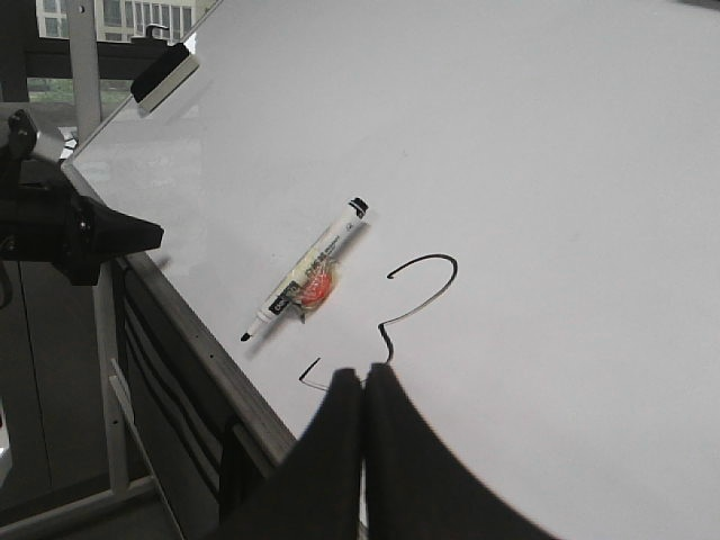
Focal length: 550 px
> If the digit is handed over to where the board eraser sits, which way does it travel in the image, left or right?
Options: right | left
left
> If the board eraser and the digit got mixed up and traded places, where would the digit sit relative to the board eraser afterward, left or right?
Options: left | right
left
> Suppose the gripper picks items starting from the bottom of the frame and working up. Which of the digit or the board eraser does it pick second?
Options: the digit | the board eraser
the board eraser
> With view-space z negative in front of the camera, would the board eraser or the digit have a z of greater magnitude? Answer the board eraser or the digit.
Options: the board eraser | the digit
the board eraser
